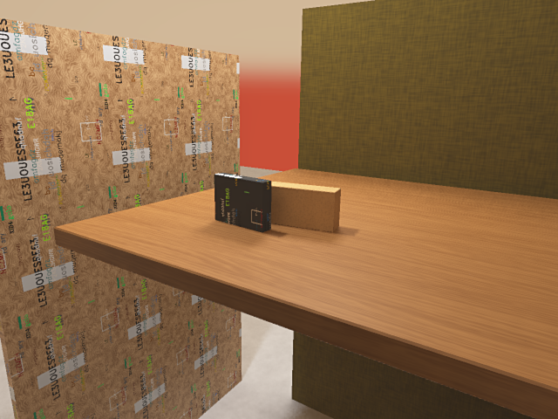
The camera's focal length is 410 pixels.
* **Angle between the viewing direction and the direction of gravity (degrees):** 75°
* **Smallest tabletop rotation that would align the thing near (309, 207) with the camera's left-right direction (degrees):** 23°
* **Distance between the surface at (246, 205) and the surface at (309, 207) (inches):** 3.8 inches
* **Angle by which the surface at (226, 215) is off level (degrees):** 90°
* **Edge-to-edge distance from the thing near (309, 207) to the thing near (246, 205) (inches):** 0.8 inches
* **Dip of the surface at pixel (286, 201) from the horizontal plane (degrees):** 90°
